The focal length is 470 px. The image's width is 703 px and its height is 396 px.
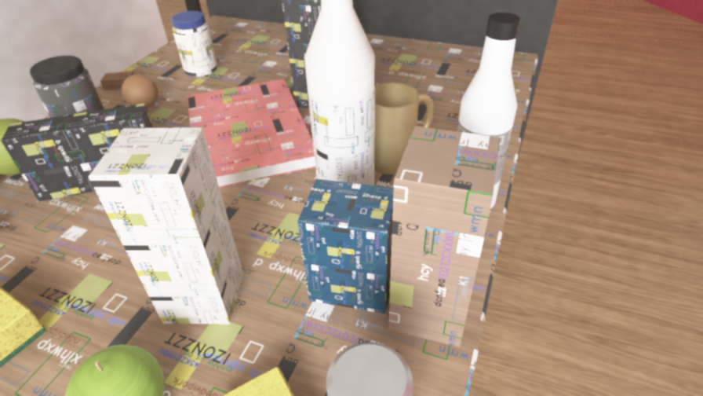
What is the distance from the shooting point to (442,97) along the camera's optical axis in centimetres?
80.6

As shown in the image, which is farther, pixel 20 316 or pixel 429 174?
pixel 20 316

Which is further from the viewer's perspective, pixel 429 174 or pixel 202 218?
pixel 202 218

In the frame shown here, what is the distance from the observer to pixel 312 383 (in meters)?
0.422

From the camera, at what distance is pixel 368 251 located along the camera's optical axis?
420mm

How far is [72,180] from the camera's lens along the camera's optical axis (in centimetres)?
62.1

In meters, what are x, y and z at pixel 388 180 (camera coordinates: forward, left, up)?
(0.640, -0.051, 0.024)

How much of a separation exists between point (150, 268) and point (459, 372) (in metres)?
0.295

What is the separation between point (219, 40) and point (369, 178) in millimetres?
627

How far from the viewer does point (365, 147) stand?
554 mm

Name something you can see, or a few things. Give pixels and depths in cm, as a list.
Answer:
- box [347, 244]: 42.0 cm
- jar [194, 43]: 84.5 cm

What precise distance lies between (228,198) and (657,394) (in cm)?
129.8

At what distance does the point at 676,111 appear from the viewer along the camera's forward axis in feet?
7.701

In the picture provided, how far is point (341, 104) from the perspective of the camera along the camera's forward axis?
1.656ft

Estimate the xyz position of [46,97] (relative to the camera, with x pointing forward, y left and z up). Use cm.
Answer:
(68.2, 44.5, 14.6)

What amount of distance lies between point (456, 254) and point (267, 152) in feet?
1.232

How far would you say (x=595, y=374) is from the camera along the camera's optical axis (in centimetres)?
131.5

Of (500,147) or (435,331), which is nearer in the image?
(435,331)
